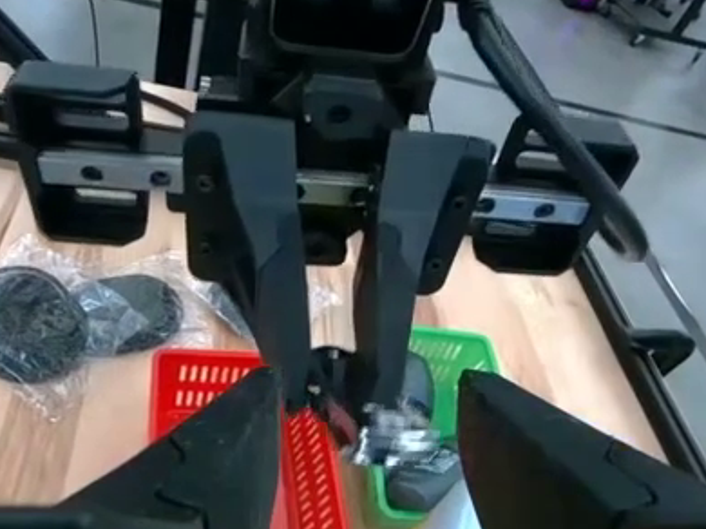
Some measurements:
Operator: If an object at the centre and the red basket located at (194,374) were listed from left to right, would the red basket located at (194,374) be listed before or after the centre object?
Robot: Before
Operator: Compared with the spot now at the image centre, does the red basket located at (194,374) slip out of the picture later or earlier when the camera turns right?
Robot: Earlier
